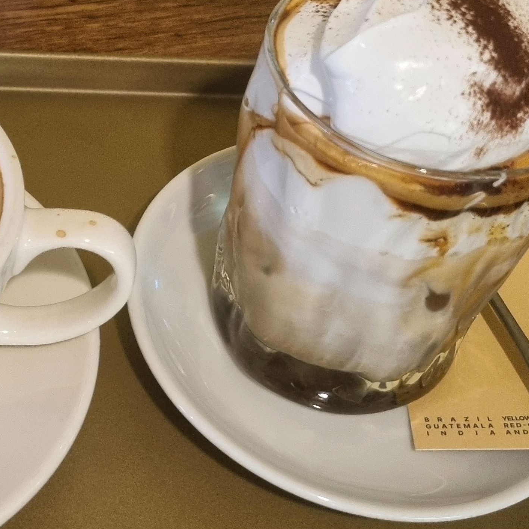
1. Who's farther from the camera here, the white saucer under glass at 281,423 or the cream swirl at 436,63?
the white saucer under glass
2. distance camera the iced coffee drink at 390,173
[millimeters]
302 mm
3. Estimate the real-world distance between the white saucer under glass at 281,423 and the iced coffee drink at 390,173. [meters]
0.087 m
